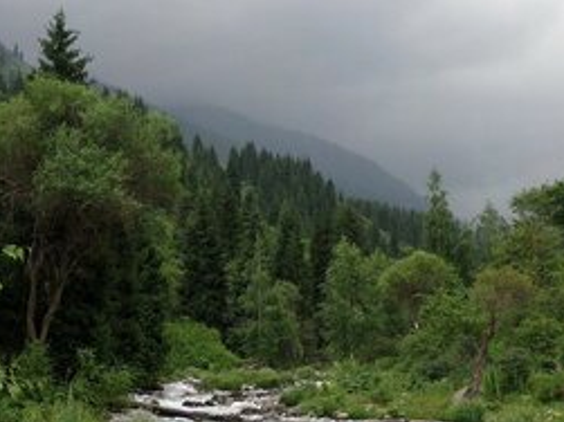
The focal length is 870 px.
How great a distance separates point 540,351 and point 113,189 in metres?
16.8

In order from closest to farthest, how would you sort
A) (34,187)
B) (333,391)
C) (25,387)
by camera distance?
1. (25,387)
2. (34,187)
3. (333,391)

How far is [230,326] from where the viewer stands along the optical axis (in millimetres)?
70798

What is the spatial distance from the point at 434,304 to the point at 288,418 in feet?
34.3

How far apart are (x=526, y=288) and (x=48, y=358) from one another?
1751 cm

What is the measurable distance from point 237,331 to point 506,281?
36957 millimetres

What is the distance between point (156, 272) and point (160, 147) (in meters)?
11.2

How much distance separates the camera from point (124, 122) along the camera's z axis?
31840 mm

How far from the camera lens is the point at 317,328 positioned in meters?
73.5

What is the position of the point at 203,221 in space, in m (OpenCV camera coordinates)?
(-6.69, 0.86, 72.93)

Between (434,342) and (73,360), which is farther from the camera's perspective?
(434,342)

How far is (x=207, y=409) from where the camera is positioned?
30992mm

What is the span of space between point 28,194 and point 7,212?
103 cm

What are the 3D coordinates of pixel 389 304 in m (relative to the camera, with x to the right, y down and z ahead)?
(7.34, 6.56, 61.90)

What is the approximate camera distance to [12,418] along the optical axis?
20844 millimetres

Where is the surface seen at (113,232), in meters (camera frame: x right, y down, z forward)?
(-6.41, 0.80, 32.41)

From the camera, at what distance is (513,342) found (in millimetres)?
33362

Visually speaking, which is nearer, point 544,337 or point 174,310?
point 544,337

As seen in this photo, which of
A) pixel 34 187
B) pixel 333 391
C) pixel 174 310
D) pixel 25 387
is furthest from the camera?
pixel 174 310

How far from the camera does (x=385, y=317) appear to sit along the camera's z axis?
199 feet

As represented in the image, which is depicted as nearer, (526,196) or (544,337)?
(544,337)

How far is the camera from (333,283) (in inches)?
2534

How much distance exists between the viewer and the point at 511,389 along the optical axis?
103 ft
